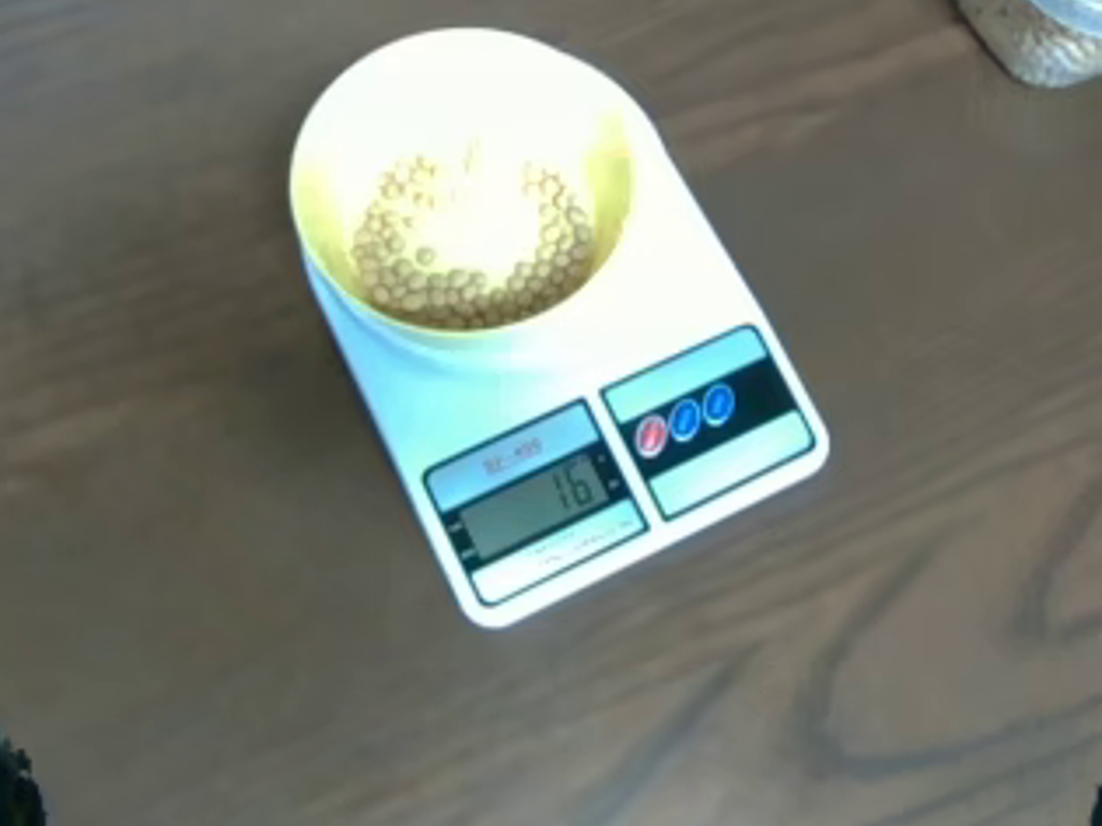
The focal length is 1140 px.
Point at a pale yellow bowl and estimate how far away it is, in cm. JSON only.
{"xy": [463, 96], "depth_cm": 42.4}
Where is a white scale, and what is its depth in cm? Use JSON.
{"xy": [603, 425], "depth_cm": 42.5}
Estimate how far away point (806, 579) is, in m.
0.428
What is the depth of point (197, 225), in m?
0.468
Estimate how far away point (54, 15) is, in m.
0.502
